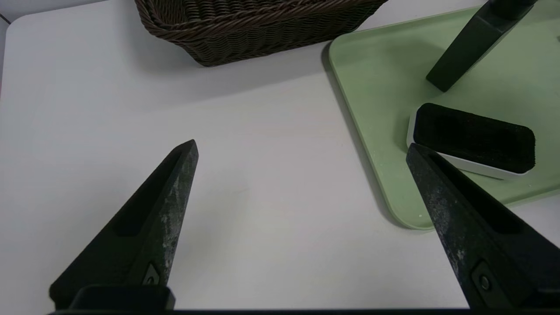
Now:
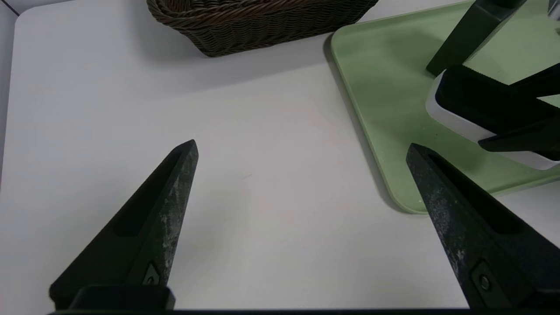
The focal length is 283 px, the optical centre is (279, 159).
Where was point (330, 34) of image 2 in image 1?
[328, 42]
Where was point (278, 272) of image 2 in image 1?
[276, 290]
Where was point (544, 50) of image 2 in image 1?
[545, 59]
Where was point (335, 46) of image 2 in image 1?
[333, 55]
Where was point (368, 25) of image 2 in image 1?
[367, 33]
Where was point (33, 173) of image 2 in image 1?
[25, 188]
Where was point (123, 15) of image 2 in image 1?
[117, 23]
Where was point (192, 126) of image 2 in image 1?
[188, 138]
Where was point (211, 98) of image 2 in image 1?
[206, 109]
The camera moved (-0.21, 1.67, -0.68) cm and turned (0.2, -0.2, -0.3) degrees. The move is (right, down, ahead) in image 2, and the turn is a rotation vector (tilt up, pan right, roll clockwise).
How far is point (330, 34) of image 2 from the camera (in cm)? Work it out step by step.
Match in image 1: (328, 42)
Lens distortion: small
With the camera's turn undone = (328, 42) rotated by (-0.2, 0.2, 0.3) degrees = (330, 43)
Disparity in y = 43 − 34 = 9 px, too small to triangulate
Depth by eye ≈ 40.2 cm
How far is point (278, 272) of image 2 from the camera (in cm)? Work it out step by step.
Match in image 1: (276, 290)
Lens distortion: small
With the camera's turn undone = (276, 290) rotated by (-0.2, 0.2, 0.3) degrees = (276, 291)
Disparity in y = 291 − 272 = 19 px
Pixels from centre = 291 − 159 = 132 px
Depth = (focal length × move down − pixels from centre × move ahead) / disparity = (283 × 1.67 − 132 × (-0.68)) / 19 = (472.61 − (-89.76)) / 19 = 562.37 / 19 = 29.6 cm
